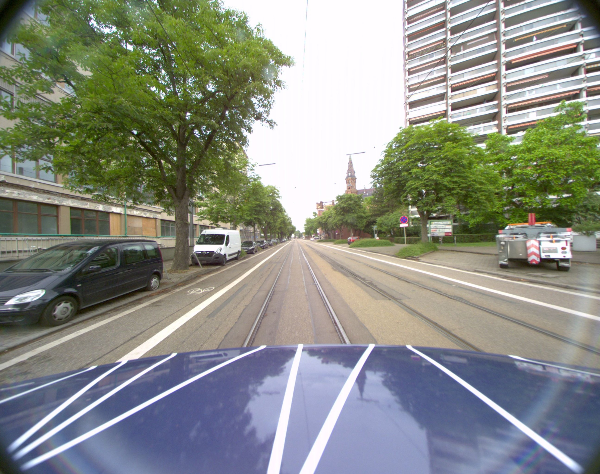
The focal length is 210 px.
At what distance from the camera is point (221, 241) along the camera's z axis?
15014mm

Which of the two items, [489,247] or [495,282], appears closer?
[495,282]

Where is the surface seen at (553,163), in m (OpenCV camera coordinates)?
(21.35, -6.42, 17.81)

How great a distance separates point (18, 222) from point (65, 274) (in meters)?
17.1

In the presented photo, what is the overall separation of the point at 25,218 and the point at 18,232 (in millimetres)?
4344

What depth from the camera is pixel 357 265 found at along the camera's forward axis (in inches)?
457

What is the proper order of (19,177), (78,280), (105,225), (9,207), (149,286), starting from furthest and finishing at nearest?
(105,225) > (9,207) > (19,177) > (149,286) > (78,280)

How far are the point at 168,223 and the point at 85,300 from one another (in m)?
34.4

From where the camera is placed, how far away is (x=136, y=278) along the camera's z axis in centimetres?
648

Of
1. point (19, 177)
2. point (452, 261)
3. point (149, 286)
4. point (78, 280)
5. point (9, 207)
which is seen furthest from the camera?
point (9, 207)

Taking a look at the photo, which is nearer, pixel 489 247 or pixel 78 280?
pixel 78 280

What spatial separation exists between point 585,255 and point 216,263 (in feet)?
69.6

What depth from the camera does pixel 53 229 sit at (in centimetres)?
1715

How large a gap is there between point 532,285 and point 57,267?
1442 centimetres

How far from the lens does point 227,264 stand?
49.3 ft

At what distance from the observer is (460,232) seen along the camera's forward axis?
28.3 m

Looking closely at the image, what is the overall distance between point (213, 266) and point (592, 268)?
1843cm

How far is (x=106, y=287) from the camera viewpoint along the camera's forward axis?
540 cm

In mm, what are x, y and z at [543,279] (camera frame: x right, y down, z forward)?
(8414, 1384, 7316)

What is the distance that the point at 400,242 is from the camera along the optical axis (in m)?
31.5

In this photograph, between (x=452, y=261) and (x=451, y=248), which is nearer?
(x=452, y=261)

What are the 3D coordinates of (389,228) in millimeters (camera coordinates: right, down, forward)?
(14262, -1777, 33820)

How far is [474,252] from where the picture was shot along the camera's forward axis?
14992 millimetres
